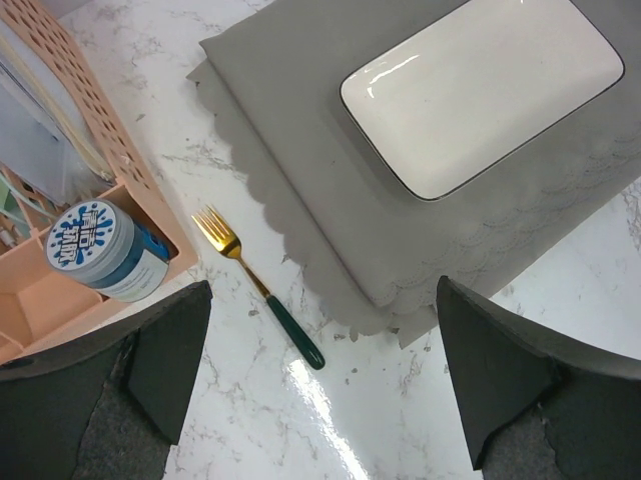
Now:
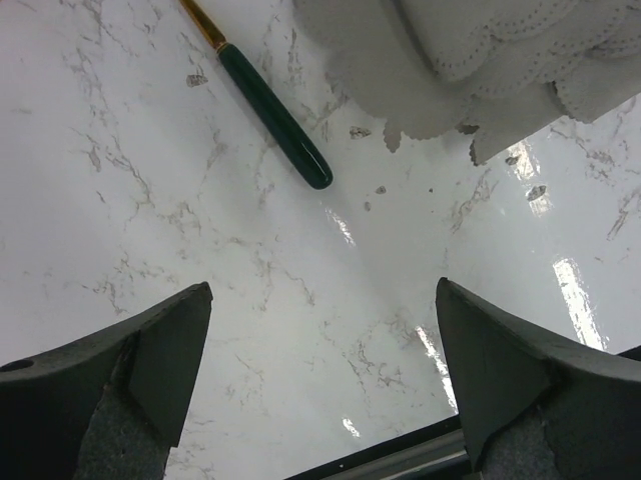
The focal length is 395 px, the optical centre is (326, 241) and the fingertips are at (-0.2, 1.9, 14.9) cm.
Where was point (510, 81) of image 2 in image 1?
[410, 305]
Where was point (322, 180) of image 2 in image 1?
[319, 364]
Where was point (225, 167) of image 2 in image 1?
[264, 360]
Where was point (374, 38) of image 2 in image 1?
[341, 289]
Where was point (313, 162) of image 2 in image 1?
[314, 354]
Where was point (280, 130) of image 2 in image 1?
[296, 336]
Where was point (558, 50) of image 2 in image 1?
[430, 290]
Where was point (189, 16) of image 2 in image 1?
[253, 284]
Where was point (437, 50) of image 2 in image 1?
[370, 293]
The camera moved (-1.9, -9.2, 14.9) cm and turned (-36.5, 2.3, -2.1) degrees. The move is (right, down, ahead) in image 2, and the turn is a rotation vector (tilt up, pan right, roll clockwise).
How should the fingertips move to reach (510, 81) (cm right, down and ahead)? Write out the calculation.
Same point in image 1: (410, 305)
Lens distortion: small
Without the rotation = (410, 305) rotated by (36.5, -2.3, 2.1) degrees = (404, 41)
Disparity in x = 404 − 510 = -106 px
Pixels from centre = 404 − 326 = 78 px
Depth = (focal length × move right − pixels from centre × move ahead) / disparity = (395 × (-1.9) − 78 × 14.9) / (-106) = (-750.5 − 1162.2) / (-106) = -1912.7 / (-106) = 18.0 cm
Right of the camera ≈ 8.5 cm
Down from the camera ≈ -7.4 cm
Offset = (right, down, depth) − fingertips = (8.5, -7.4, 18.0) − (-0.2, 1.9, 14.9) = (8.7, -9.3, 3.1) cm
Between the fingers? no
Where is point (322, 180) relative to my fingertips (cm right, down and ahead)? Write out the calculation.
Same point in image 1: (319, 364)
Lens distortion: small
Without the rotation = (319, 364) rotated by (36.5, -2.3, 2.1) degrees = (303, 103)
Disparity in y = 103 − 180 = -77 px
Pixels from centre = 103 − 241 = -138 px
Depth = (focal length × move down − pixels from centre × move ahead) / disparity = (395 × (-9.2) − (-138) × 14.9) / (-77) = (-3634 − (-2056.2)) / (-77) = -1577.8 / (-77) = 20.5 cm
Right of the camera = (x − centre x) × depth / focal length = (322 − 326) × 20.5 / 395 = -0.2 cm
Down from the camera = (y − centre y) × depth / focal length = (180 − 241) × 20.5 / 395 = -3.2 cm
Offset = (right, down, depth) − fingertips = (-0.2, -3.2, 20.5) − (-0.2, 1.9, 14.9) = (0.0, -5.1, 5.6) cm
Between the fingers? no
